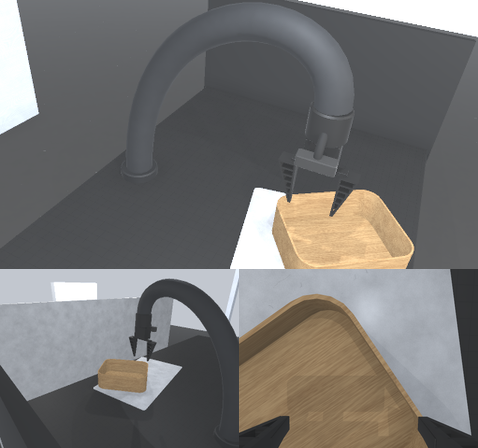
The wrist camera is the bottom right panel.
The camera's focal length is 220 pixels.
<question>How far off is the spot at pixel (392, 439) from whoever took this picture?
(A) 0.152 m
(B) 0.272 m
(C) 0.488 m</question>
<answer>B</answer>
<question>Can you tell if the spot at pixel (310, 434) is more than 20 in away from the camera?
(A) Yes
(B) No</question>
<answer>B</answer>
